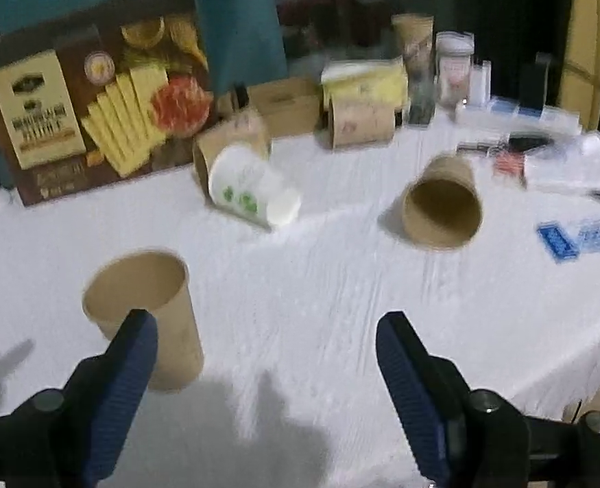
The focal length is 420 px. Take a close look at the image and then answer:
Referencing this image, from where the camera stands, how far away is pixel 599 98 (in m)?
0.796

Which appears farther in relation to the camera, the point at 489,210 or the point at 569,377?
the point at 489,210

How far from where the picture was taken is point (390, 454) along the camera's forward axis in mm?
228

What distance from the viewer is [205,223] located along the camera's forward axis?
0.455m

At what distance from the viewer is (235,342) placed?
0.313 meters

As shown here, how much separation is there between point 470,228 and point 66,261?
0.419 m

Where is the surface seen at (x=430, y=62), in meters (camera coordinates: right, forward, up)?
(0.221, 0.624, 0.293)

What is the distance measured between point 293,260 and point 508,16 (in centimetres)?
101.8

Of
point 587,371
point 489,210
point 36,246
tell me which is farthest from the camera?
point 36,246

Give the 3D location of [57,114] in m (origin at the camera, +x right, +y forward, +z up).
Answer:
(-0.327, 0.483, 0.172)

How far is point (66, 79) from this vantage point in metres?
0.461

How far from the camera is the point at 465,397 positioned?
0.078 meters

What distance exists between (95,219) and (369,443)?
42.0 cm

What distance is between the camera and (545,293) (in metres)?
0.305

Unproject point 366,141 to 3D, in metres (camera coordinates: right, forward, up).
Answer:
(0.089, 0.541, 0.134)

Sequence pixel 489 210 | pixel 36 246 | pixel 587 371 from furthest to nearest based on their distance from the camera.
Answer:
pixel 36 246 → pixel 489 210 → pixel 587 371

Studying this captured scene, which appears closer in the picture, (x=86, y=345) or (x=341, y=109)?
(x=86, y=345)

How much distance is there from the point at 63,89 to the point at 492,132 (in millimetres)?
596

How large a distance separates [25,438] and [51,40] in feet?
1.779

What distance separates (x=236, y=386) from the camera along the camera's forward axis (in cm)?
28.1

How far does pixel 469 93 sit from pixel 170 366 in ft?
1.779

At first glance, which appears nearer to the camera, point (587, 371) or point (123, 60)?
point (587, 371)

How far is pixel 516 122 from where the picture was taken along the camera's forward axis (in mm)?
515
